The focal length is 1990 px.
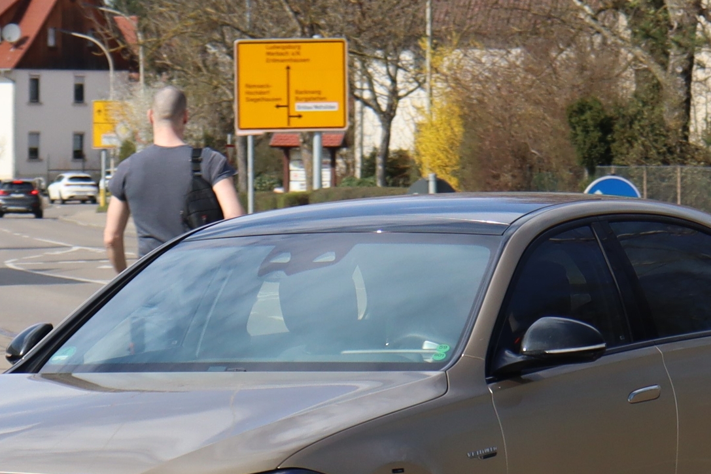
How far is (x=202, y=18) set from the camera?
45.1 m

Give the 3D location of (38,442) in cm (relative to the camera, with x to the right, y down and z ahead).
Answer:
(-84, 55, 526)

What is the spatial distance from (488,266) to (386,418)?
907mm

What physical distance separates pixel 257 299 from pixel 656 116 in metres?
35.5

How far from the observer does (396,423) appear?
5362mm

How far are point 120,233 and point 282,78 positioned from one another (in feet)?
74.8

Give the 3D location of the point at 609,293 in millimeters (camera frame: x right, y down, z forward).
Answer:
(816, 184, 6404)

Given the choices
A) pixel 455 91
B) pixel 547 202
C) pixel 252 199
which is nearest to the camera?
pixel 547 202

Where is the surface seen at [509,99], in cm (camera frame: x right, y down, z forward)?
(347, -310, 4487)

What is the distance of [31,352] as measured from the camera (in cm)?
657

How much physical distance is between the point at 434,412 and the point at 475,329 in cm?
44

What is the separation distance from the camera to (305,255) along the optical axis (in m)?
6.41

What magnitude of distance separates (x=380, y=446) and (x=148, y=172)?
17.5ft

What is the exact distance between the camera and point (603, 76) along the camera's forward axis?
4364 cm

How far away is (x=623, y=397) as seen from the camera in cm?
612

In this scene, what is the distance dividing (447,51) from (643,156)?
10.6 metres

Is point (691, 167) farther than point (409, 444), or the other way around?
point (691, 167)

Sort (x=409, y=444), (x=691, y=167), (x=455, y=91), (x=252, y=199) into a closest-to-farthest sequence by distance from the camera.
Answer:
1. (x=409, y=444)
2. (x=252, y=199)
3. (x=691, y=167)
4. (x=455, y=91)

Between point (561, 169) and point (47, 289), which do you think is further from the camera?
point (561, 169)

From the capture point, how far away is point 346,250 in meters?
6.37

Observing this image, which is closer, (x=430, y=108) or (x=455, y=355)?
(x=455, y=355)

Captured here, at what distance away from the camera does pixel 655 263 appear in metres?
6.66

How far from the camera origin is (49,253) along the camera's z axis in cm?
4633
